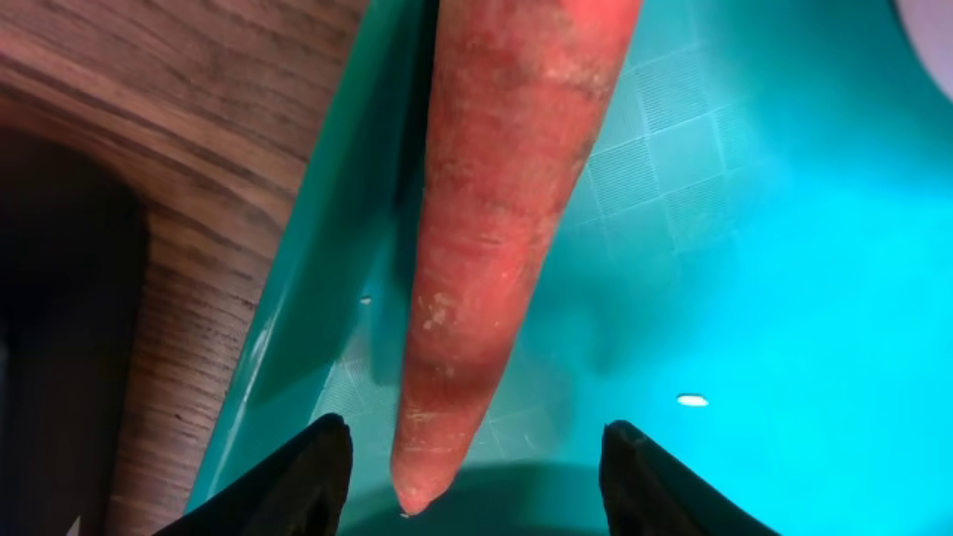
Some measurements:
[request] how should the end effector move to reach the carrot at [530, 52], relative to itself
Use centimeters.
[reply] I'd say 0.8cm to the right, 7.0cm up and 0.2cm back.
